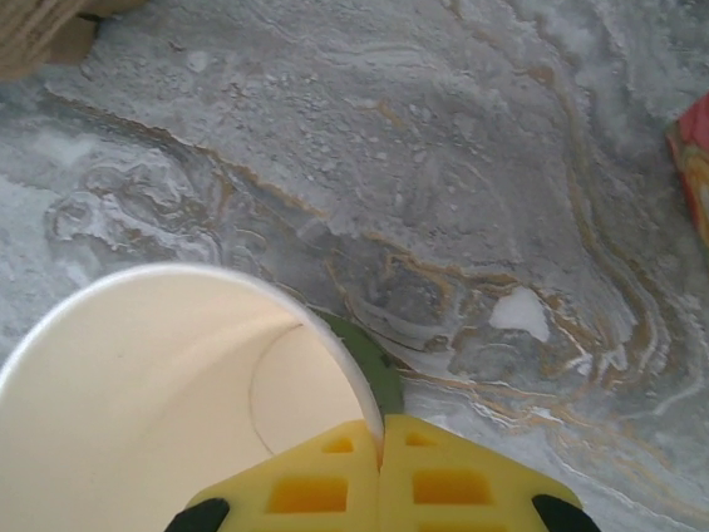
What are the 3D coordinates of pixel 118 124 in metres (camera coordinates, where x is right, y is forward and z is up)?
(-0.112, 0.235, 0.067)

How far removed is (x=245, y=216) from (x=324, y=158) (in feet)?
0.140

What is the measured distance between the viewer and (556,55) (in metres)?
0.181

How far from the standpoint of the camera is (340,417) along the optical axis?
0.168 m

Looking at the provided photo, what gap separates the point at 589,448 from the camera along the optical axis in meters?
0.172

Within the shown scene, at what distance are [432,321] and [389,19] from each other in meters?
0.125

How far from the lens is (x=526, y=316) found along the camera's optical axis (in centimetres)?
18.0

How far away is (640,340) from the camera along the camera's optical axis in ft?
0.555

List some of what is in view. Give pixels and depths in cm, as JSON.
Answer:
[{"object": "takeout coffee", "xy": [134, 395], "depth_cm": 12.9}]

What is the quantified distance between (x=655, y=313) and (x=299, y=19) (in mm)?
185

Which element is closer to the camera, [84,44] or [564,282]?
[564,282]

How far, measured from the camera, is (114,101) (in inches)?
9.29

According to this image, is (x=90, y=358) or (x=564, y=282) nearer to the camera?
(x=90, y=358)

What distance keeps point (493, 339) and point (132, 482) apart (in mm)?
126

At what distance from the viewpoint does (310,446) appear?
0.081 metres

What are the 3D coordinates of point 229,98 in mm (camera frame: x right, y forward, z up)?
(-56, 219, 75)

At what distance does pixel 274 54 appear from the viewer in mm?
214

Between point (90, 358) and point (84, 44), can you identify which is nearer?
point (90, 358)
